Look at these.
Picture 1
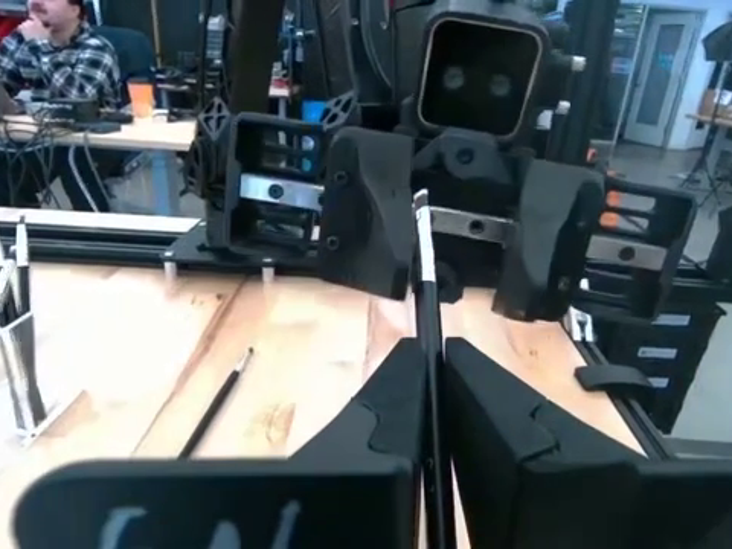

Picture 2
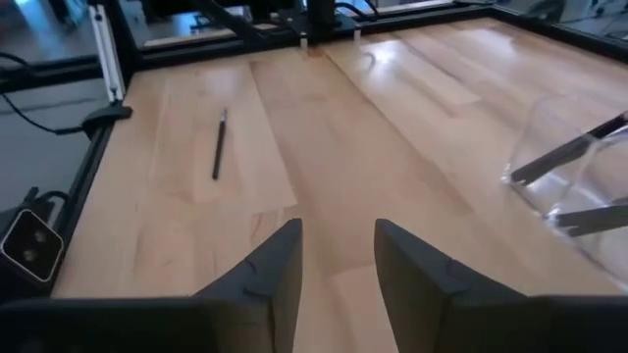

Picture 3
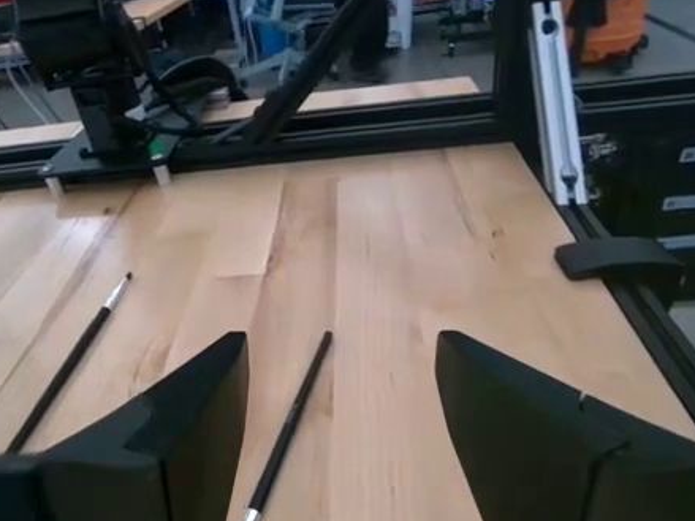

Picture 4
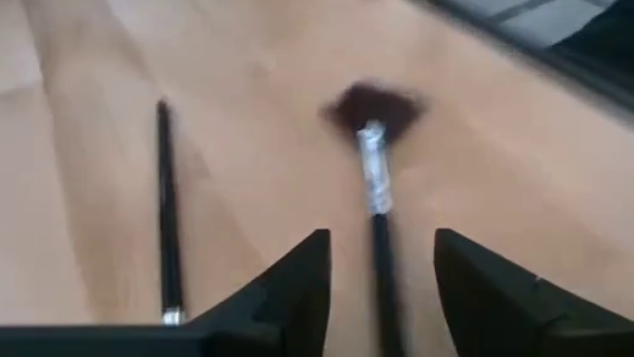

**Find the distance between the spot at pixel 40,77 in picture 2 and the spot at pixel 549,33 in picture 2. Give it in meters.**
approx 0.88 meters

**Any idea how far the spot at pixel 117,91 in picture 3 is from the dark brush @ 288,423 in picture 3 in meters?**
I'd say 0.35 meters.

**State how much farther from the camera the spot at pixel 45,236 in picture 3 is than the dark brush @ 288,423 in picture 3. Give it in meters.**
Something like 0.16 meters.

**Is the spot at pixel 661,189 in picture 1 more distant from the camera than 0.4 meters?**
no

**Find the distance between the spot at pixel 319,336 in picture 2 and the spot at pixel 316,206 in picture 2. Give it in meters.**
Roughly 0.11 meters in a straight line.

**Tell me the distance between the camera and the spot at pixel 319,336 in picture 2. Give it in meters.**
Depth: 0.20 meters.

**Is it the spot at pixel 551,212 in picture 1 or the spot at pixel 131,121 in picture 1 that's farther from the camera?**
Farther: the spot at pixel 131,121 in picture 1

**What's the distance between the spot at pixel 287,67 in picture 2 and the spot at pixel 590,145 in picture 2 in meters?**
0.41 meters or so.

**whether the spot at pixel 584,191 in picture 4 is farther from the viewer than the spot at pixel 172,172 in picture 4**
no

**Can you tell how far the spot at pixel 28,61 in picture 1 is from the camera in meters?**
The camera is 2.08 meters from the spot at pixel 28,61 in picture 1.

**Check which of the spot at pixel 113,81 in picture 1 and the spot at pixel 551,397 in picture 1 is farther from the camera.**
That would be the spot at pixel 113,81 in picture 1.

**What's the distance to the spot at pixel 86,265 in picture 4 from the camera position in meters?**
Around 0.13 meters.

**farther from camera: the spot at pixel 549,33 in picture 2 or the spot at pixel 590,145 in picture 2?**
The spot at pixel 549,33 in picture 2 is more distant.

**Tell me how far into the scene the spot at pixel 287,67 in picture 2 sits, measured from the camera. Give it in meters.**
0.52 meters or so.

